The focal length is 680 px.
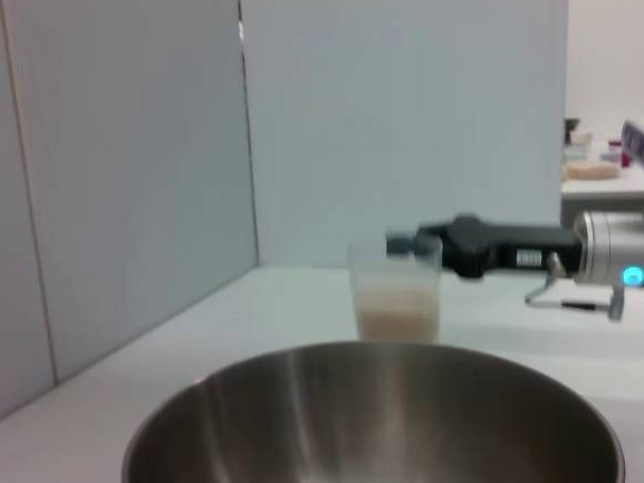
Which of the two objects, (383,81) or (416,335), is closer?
(416,335)

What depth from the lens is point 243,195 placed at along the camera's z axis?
0.904m

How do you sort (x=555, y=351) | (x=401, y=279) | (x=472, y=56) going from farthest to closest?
(x=472, y=56) → (x=555, y=351) → (x=401, y=279)

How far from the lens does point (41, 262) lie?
1.875 feet

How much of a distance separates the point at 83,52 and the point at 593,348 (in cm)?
52.3

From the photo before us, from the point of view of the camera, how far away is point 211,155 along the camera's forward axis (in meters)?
0.823

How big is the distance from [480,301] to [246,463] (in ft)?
1.398

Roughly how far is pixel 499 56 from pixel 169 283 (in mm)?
457

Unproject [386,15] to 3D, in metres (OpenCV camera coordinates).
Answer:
(0.077, -0.272, 0.823)

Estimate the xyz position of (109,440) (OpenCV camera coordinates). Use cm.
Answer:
(-15.5, 14.6, 49.6)

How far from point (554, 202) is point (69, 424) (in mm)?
581

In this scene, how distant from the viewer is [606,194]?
1.736 m

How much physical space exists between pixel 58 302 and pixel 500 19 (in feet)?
1.853

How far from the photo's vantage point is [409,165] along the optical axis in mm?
856

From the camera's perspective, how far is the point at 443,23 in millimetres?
806

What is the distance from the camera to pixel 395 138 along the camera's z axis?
853 mm

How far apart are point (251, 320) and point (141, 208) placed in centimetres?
16.6

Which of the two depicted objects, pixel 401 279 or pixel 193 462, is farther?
pixel 401 279

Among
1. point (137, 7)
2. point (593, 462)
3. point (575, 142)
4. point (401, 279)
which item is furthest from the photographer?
point (575, 142)

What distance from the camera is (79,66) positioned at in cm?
60.7

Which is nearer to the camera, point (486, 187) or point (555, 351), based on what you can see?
point (555, 351)

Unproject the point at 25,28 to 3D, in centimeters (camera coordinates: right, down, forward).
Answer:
(-23.9, -17.2, 54.7)

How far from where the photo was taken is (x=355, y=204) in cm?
88.9
